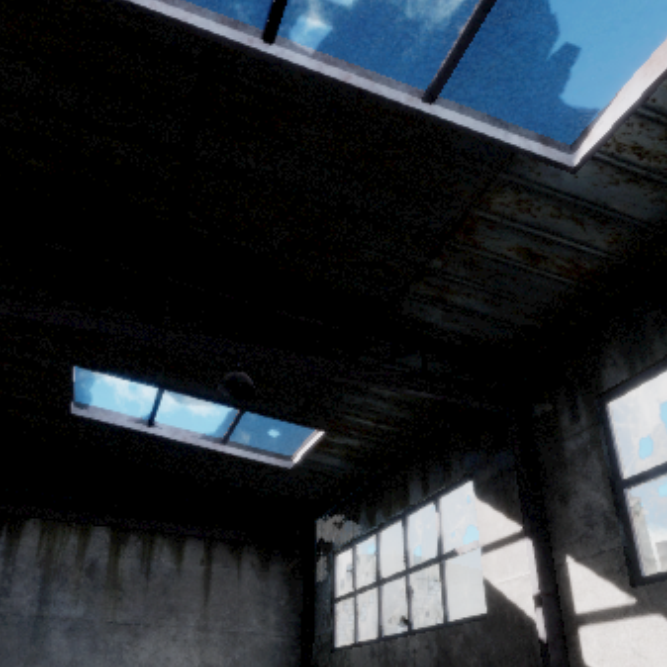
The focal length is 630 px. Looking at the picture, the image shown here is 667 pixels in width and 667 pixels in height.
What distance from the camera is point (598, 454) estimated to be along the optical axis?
7.20 metres

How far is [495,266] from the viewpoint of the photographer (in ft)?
24.1

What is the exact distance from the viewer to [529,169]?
20.6ft

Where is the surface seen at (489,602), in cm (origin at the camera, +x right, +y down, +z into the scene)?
(203, 357, 824)

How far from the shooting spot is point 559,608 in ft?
23.3

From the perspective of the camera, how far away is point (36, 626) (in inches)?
459

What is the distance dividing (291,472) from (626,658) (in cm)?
744

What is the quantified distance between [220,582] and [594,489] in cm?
925

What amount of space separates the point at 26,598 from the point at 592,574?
10778mm

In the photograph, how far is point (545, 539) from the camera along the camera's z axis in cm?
754

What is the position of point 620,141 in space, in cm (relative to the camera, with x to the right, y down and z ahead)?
(238, -157, 601)

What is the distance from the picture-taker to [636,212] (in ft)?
21.7

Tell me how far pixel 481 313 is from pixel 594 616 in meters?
3.59

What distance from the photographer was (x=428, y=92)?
228 inches

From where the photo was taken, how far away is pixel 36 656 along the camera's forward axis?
1137cm

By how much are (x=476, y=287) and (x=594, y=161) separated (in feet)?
6.24

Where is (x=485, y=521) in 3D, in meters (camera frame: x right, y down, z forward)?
(2.05, 2.62, 8.75)

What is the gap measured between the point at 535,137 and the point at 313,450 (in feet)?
23.1
